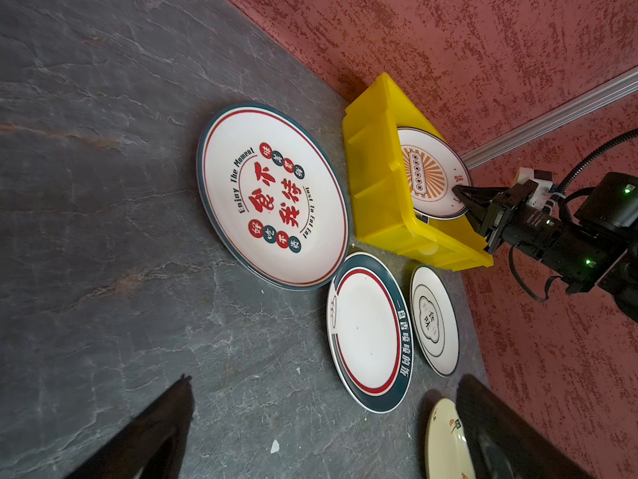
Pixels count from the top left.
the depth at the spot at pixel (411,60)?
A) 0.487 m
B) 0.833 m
A) 0.487 m
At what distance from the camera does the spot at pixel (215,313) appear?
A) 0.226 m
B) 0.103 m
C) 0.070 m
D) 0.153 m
A) 0.226 m
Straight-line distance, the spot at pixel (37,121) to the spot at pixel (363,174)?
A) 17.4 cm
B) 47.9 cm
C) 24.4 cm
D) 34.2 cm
D) 34.2 cm
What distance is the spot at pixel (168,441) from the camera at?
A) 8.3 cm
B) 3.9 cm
A) 8.3 cm
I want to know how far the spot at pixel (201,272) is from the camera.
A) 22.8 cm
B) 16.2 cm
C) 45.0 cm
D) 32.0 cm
A) 22.8 cm
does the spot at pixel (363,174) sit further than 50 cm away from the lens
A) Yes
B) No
B) No
